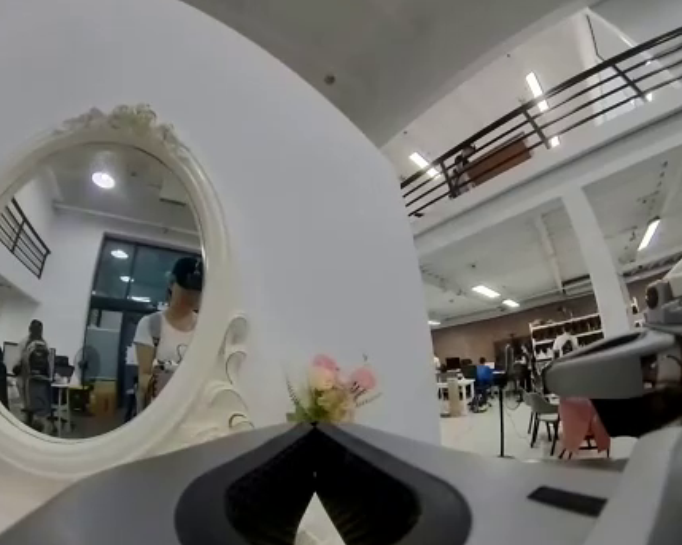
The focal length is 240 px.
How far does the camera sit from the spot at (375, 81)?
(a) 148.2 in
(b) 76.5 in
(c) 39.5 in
a
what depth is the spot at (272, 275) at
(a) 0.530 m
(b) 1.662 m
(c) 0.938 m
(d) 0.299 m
a
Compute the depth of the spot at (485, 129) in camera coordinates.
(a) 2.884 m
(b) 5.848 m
a
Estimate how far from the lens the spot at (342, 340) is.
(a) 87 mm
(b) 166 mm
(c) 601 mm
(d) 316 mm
c
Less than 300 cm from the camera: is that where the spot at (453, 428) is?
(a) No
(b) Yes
a
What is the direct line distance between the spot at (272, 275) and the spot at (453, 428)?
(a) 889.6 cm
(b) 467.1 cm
b
